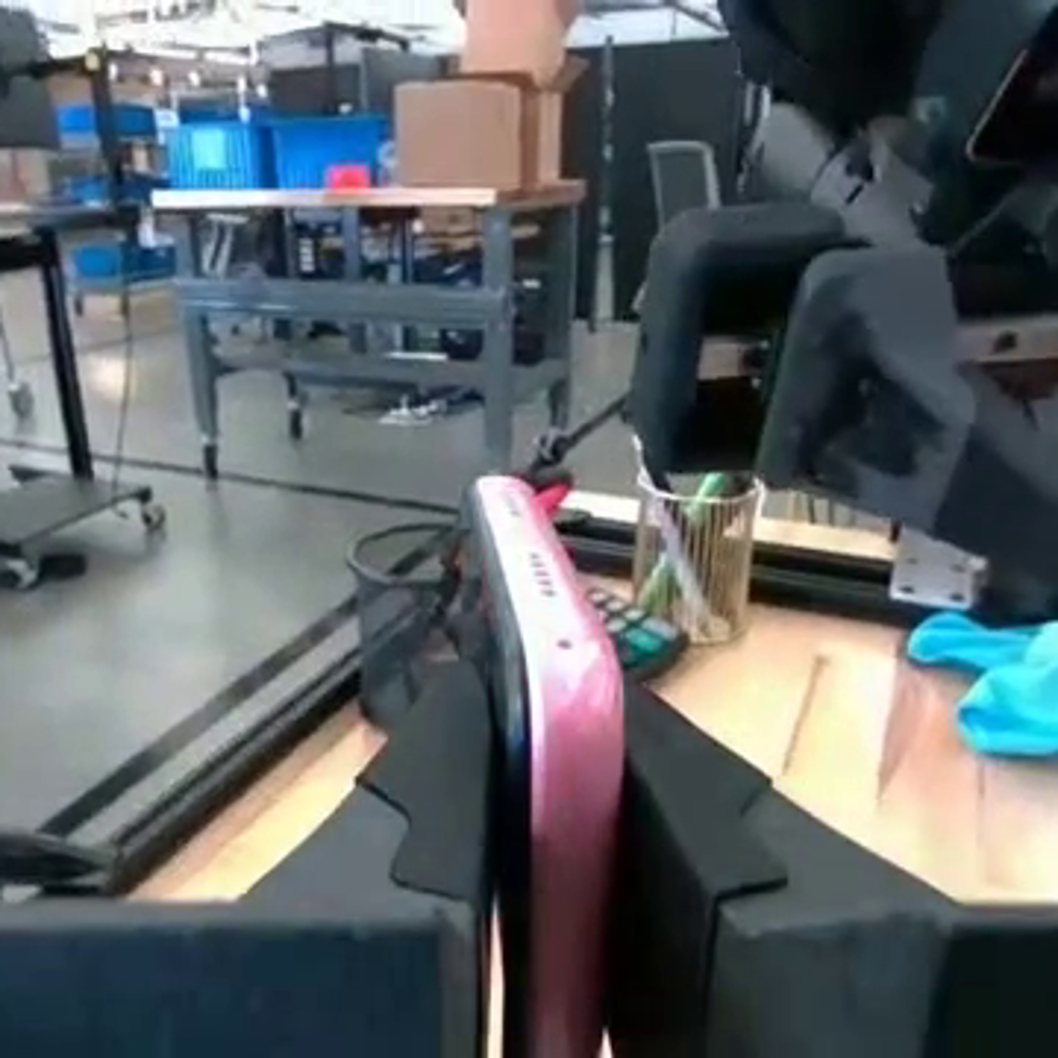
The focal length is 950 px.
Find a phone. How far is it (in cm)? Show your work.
Pixel: (542, 645)
Edges: (499, 770), (622, 760)
Span in pixels = sqrt((622 - 499)**2 + (770 - 760)**2) = 123 px
Real span ~ 1.0 cm
Distance from the camera = focal length * real span / span in pixels = 950 * 1.0 / 123 = 7.7 cm
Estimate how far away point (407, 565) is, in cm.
55.1
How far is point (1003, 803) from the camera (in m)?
0.498
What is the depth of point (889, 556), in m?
0.781
